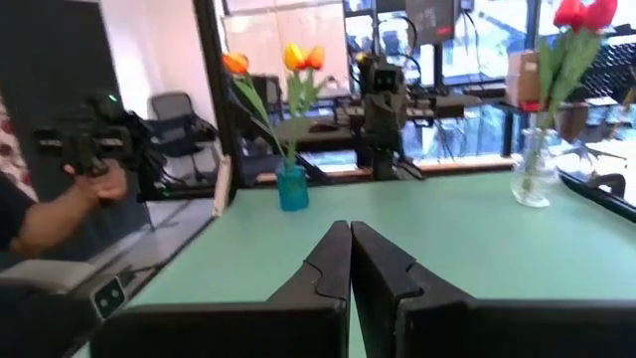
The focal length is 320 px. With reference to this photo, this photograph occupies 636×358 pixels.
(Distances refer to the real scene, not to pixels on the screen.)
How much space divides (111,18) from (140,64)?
0.415 metres

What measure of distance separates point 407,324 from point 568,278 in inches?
17.32

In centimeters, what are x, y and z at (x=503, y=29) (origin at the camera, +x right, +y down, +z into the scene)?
(176.4, -147.9, 316.1)

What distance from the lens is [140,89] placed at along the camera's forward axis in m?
3.009

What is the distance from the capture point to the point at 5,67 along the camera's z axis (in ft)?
5.767

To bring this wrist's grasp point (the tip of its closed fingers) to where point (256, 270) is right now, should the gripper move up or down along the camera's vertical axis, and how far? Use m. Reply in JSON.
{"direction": "down", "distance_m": 0.116}

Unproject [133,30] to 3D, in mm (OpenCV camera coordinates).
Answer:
(-1747, -1360, 2924)

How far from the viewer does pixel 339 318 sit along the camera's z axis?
0.116 ft

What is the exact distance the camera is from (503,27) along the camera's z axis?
10.358 feet

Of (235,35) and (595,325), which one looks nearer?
(595,325)

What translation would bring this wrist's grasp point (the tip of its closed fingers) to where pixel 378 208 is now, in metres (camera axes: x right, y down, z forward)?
(0.095, 0.039, 0.529)

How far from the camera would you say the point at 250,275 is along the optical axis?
18.12 inches

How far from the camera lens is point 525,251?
0.446 meters

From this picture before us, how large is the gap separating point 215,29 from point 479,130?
105.29 inches

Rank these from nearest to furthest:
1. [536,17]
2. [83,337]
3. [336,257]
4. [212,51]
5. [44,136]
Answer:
1. [336,257]
2. [83,337]
3. [44,136]
4. [212,51]
5. [536,17]

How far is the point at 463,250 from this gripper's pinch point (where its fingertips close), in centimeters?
41.5

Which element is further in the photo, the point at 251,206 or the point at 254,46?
the point at 254,46

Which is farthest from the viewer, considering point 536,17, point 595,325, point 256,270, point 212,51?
point 536,17

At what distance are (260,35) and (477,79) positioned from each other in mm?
2181

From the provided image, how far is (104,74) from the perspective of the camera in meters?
2.229

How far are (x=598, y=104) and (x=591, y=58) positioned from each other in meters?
1.995

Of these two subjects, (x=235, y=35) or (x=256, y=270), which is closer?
(x=256, y=270)

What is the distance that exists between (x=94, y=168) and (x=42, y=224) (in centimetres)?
17.1

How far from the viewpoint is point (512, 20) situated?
3.139m

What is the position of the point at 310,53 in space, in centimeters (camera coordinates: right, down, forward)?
(-2.6, -23.1, 59.2)

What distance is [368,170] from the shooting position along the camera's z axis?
81.5 cm

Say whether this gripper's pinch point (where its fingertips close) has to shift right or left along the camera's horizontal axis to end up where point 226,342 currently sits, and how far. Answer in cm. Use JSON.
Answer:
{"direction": "left", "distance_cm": 2.2}
